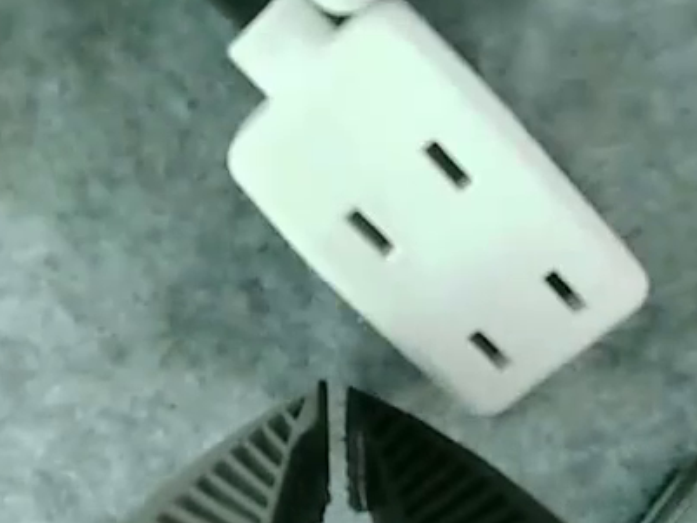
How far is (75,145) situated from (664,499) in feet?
0.353

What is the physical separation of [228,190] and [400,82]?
0.036 m

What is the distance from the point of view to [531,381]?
3.87 inches

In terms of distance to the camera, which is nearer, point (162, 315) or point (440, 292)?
point (440, 292)

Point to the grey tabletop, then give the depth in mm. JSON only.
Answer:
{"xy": [39, 211], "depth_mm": 116}

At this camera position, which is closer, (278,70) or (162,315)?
(278,70)

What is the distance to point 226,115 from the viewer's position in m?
0.110

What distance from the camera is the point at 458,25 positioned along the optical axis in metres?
0.104

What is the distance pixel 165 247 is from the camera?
0.117 metres

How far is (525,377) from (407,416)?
1.9 cm

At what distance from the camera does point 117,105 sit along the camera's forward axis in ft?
0.361

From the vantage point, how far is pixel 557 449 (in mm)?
127

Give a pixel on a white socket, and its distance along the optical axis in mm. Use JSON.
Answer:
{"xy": [442, 254], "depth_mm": 93}

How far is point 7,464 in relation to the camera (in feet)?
0.432

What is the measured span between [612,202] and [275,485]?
2.41 inches

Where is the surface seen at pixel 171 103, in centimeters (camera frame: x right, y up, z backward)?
(-2.4, 2.1, -11.0)

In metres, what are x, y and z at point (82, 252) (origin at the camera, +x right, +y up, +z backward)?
(-0.038, 0.001, -0.118)

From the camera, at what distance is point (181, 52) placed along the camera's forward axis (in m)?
0.107
